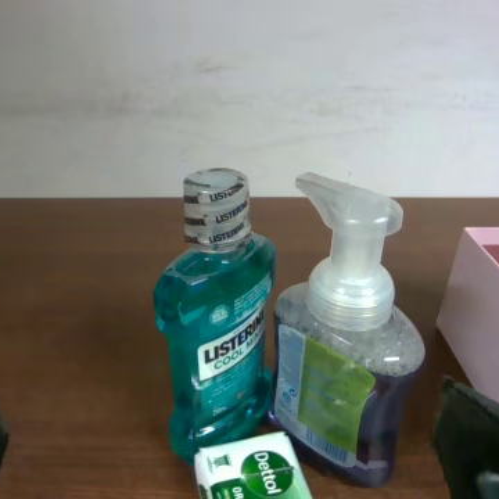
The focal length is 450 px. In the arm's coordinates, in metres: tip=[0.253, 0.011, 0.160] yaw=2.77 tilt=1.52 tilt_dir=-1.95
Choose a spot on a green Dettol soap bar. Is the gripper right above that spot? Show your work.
Green Dettol soap bar: at (247, 469)
Going straight down, the gripper lands: below the image
Error right in the image ≈ 0.012 m
Error up in the image ≈ 0.084 m
Image right, in the arm's axes = (cos(yaw), sin(yaw)) = (cos(2.77), sin(2.77)) = (-0.932, 0.363)
Image up, in the arm's axes = (-sin(yaw), cos(yaw)) = (-0.363, -0.932)
Move = error right * image right + error up * image up = 0.012 * (-0.932, 0.363) + 0.084 * (-0.363, -0.932) = (-0.042, -0.074) m
New position = tip + move = (0.253, 0.011) + (-0.042, -0.074) = (0.211, -0.063) m
Length of the move = sqrt((-0.042)^2 + (-0.074)^2) = 0.085 m
Lined up (within 0.02 m)? 0.085 >= 0.02, so no
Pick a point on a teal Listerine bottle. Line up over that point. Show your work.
Teal Listerine bottle: at (216, 282)
Going straight down, the gripper lands: below the image
Error right in the image ≈ -0.003 m
Error up in the image ≈ 0.114 m
Image right, in the arm's axes = (cos(yaw), sin(yaw)) = (cos(2.77), sin(2.77)) = (-0.932, 0.363)
Image up, in the arm's axes = (-sin(yaw), cos(yaw)) = (-0.363, -0.932)
Move = error right * image right + error up * image up = -0.003 * (-0.932, 0.363) + 0.114 * (-0.363, -0.932) = (-0.039, -0.107) m
New position = tip + move = (0.253, 0.011) + (-0.039, -0.107) = (0.214, -0.096) m
Length of the move = sqrt((-0.039)^2 + (-0.107)^2) = 0.114 m
Lined up before moving (within 0.02 m)? 0.114 >= 0.02, so no
